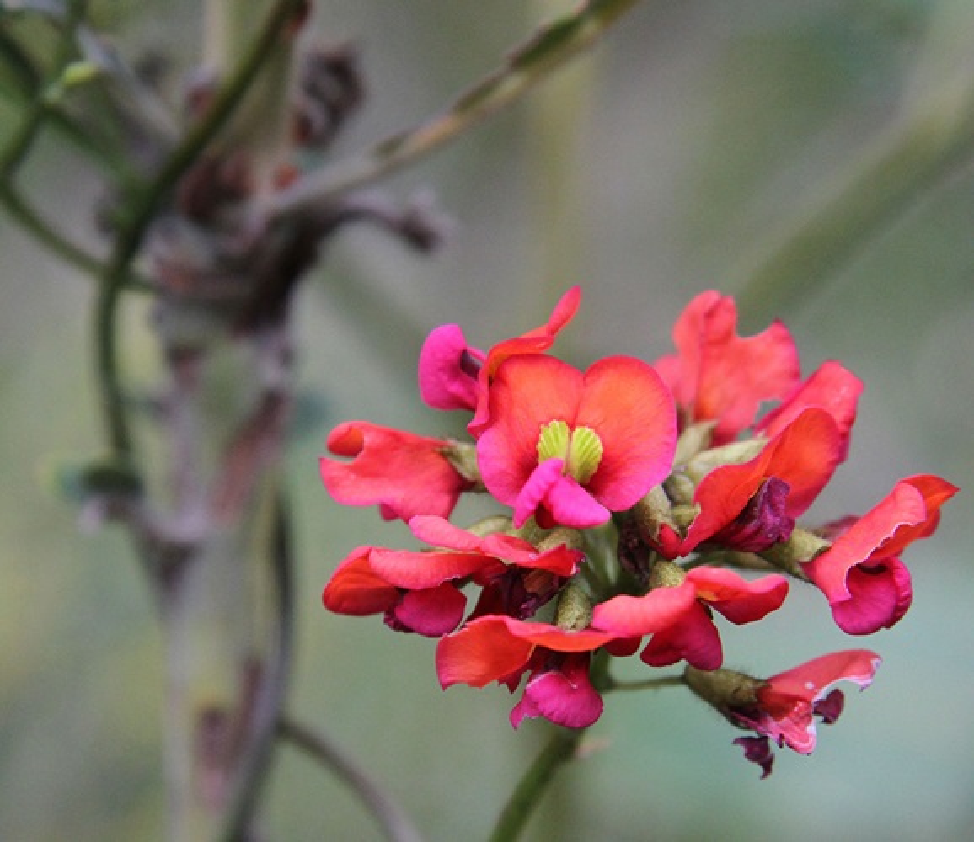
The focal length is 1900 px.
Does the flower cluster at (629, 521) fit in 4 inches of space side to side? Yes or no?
yes
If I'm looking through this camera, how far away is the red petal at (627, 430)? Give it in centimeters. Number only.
11.8
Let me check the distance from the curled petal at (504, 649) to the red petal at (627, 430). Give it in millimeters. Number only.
16
